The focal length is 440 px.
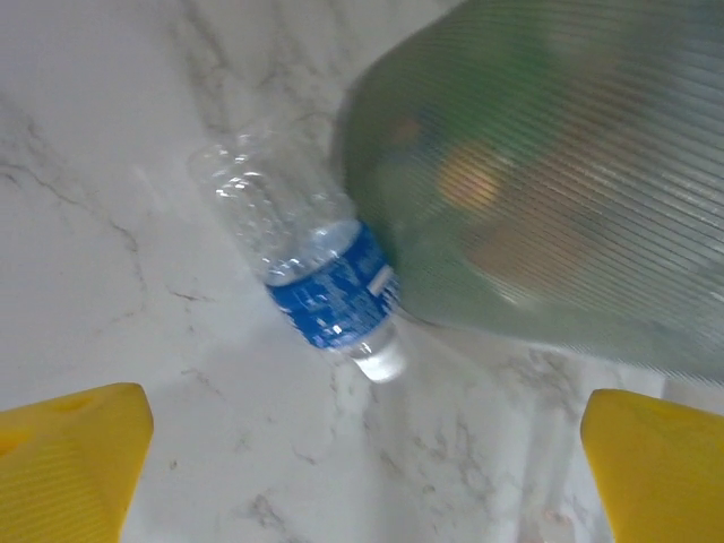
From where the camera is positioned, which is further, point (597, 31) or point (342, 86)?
point (342, 86)

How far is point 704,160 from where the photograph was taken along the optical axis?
0.127 m

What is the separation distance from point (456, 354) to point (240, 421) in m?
0.185

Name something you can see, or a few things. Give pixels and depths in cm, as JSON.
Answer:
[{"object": "blue-labelled bottle", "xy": [322, 277], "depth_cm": 21.7}, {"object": "bin", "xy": [544, 192], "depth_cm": 17.3}]

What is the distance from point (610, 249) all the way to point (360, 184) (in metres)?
0.140

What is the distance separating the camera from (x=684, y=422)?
0.244ft

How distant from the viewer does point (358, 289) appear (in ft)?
0.733

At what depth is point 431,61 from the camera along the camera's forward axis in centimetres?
21.9

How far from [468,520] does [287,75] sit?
0.373 m

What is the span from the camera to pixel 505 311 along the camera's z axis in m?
0.238

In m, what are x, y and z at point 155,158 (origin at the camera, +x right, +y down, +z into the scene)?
(-0.104, -0.056, 0.222)

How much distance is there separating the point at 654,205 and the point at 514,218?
0.182 ft

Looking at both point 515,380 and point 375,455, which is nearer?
point 375,455

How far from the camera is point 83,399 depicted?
0.083m

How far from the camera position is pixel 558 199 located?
0.558 ft

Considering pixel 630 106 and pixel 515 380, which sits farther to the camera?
pixel 515 380

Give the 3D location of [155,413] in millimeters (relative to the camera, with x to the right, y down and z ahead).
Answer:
(-104, 73, 222)

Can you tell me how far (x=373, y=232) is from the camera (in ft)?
0.861
